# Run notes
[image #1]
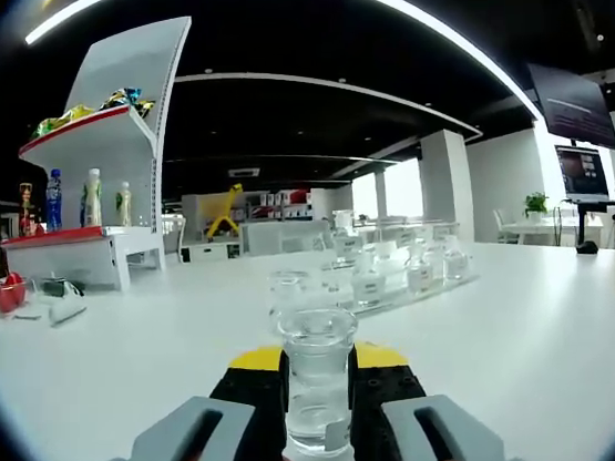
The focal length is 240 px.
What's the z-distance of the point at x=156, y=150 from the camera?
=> 77.5 cm
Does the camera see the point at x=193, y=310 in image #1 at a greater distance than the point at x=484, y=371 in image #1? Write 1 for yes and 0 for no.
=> 1
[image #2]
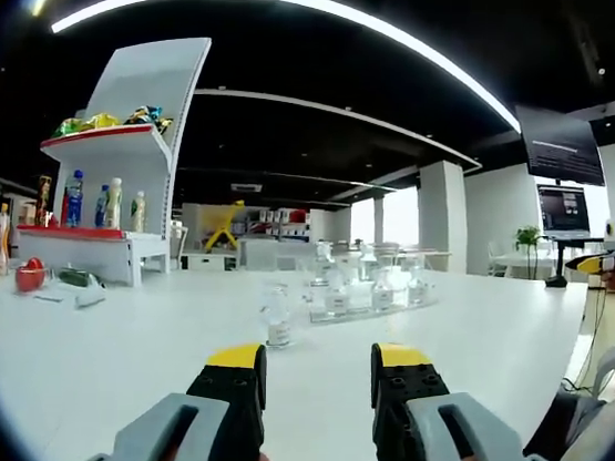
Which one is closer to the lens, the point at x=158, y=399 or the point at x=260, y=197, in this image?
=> the point at x=158, y=399
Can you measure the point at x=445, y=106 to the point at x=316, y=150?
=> 247.8 cm
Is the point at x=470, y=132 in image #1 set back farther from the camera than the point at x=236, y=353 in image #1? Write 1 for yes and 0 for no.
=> 1
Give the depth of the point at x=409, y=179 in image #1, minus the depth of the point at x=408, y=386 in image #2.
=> 517.7 cm
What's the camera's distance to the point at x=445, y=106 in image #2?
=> 259.7 cm
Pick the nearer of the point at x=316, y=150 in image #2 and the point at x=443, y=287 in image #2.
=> the point at x=443, y=287 in image #2
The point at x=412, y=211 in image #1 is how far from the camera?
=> 516.4 cm
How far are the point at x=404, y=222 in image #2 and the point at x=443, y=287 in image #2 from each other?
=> 516.0 cm
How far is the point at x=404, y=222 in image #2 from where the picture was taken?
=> 545.4 cm
